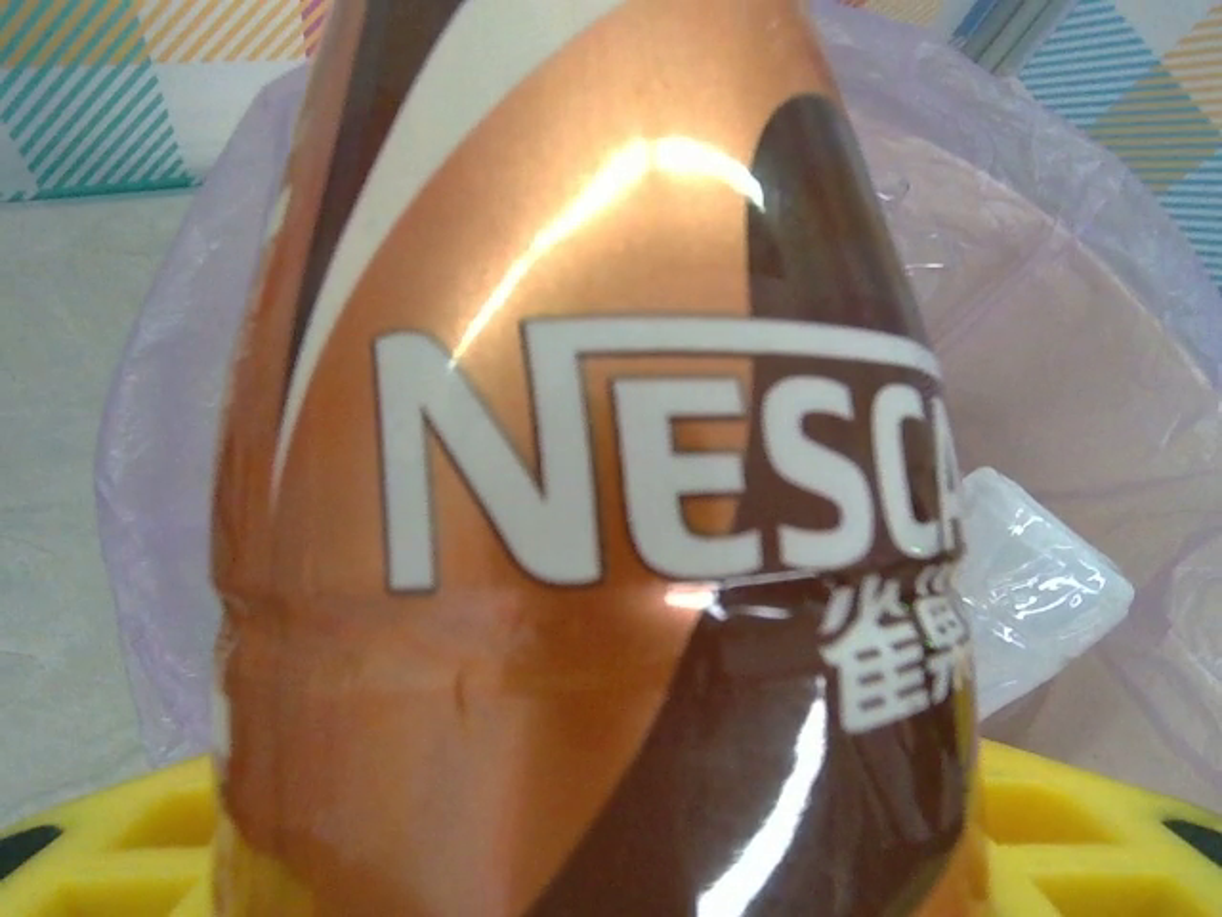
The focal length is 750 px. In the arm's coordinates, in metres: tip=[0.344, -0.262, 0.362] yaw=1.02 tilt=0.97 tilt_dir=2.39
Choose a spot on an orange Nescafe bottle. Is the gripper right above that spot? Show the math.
Orange Nescafe bottle: at (596, 635)
Going straight down, the gripper lands at: (606, 744)
Offset right in the image ≈ -0.013 m
Offset up in the image ≈ 0.002 m
Image right, in the arm's axes = (cos(yaw), sin(yaw)) = (cos(1.02), sin(1.02)) = (0.523, 0.852)
Image up, in the arm's axes = (-sin(yaw), cos(yaw)) = (-0.852, 0.523)
Move = offset right · image right + offset up · image up = -0.013 · (0.523, 0.852) + 0.002 · (-0.852, 0.523) = (-0.009, -0.010) m
Target = tip + move = (0.344, -0.262) + (-0.009, -0.010) = (0.335, -0.272) m
Length of the move = √((-0.009)² + (-0.010)²) = 0.013 m
Lined up (within 0.02 m)? 0.013 < 0.02, so yes
